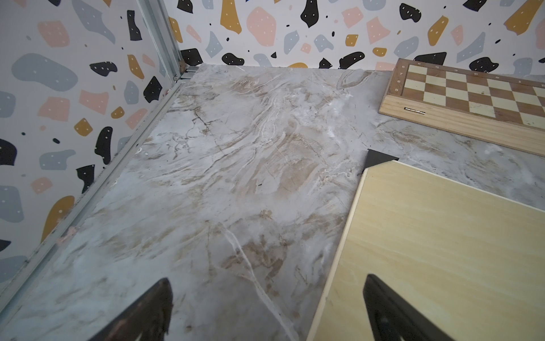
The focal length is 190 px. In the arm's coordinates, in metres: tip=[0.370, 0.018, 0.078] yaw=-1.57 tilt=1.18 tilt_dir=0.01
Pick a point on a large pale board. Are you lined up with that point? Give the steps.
Large pale board: at (442, 250)
Going straight down, the gripper lands at: (272, 309)
Gap right in the picture: about 0.148 m
Gap up in the picture: about 0.039 m
Picture right, in the arm's axes = (cos(yaw), sin(yaw)) = (cos(-1.57), sin(-1.57)) = (0.001, -1.000)
Picture up, in the arm's axes = (-sin(yaw), cos(yaw)) = (1.000, 0.001)
Move = gap right * picture right + gap up * picture up = 0.148 * (0.001, -1.000) + 0.039 * (1.000, 0.001) = (0.039, -0.148) m
New position = tip + move = (0.370, 0.018) + (0.039, -0.148) = (0.409, -0.130) m
Length of the move = sqrt(0.039^2 + (-0.148)^2) = 0.153 m
Lined up (within 0.02 m)? 0.153 >= 0.02, so no
